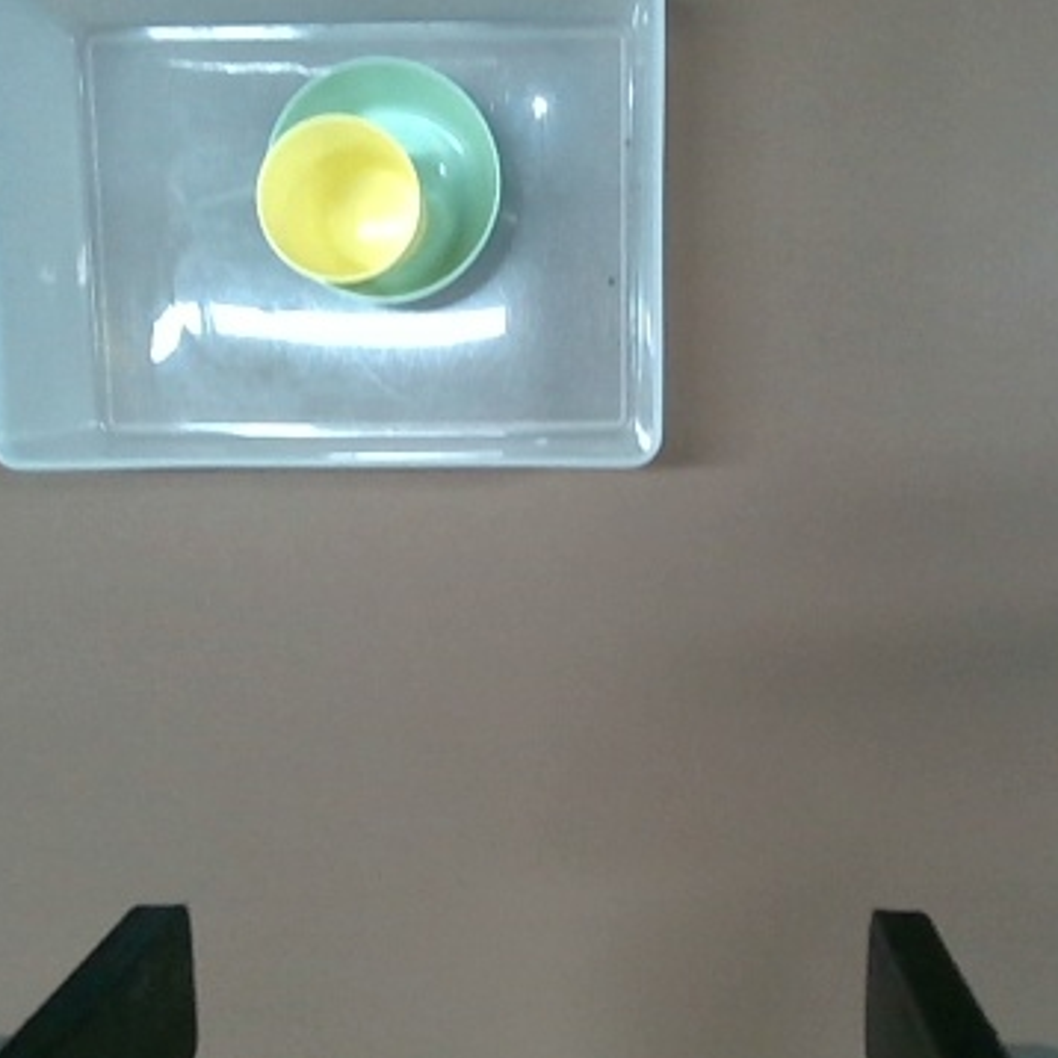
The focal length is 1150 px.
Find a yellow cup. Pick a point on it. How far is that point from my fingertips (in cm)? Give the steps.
Where the fingertips would meet: pixel (531, 980), depth ≈ 16.4 cm
Yellow cup: pixel (341, 196), depth ≈ 55.1 cm
Ahead = object depth - fingertip depth = 55.1 - 16.4 = 38.7 cm
Right of the fingertips ≈ -11.6 cm
Down from the fingertips ≈ -23.1 cm
Straight-line distance = sqrt(ahead^2 + right^2 + down^2) = sqrt(38.7^2 + (-11.6)^2 + (-23.1)^2) = 46.5 cm
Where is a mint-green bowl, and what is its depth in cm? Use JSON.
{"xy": [406, 99], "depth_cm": 60.6}
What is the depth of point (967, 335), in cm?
62.9
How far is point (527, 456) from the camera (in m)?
0.558
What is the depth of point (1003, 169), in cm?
61.7
